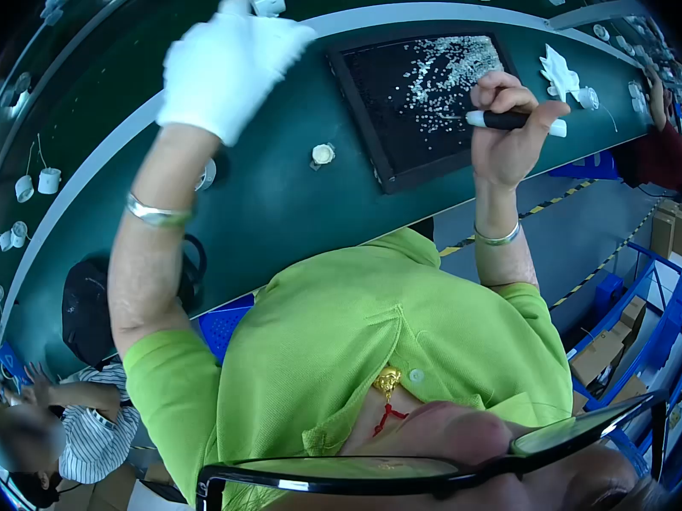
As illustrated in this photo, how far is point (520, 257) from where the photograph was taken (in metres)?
0.275

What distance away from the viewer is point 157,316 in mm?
190

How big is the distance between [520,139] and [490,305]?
0.500 ft

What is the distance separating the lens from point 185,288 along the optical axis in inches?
13.19

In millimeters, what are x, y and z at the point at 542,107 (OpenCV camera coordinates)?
(157, -119, 134)

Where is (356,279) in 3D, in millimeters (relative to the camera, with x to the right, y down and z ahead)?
(15, 23, 243)

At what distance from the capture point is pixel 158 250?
170 mm

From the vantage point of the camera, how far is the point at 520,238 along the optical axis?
269mm

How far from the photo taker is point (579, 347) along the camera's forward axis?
122.4cm

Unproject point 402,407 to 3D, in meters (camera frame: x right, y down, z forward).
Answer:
(0.047, 0.114, 0.170)

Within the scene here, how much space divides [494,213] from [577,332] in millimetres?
3172

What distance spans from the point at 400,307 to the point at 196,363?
185 millimetres

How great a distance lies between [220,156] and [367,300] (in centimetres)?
26.5

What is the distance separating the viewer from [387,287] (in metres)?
0.228

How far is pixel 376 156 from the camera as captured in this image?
30.7cm

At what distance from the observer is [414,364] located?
0.191 metres
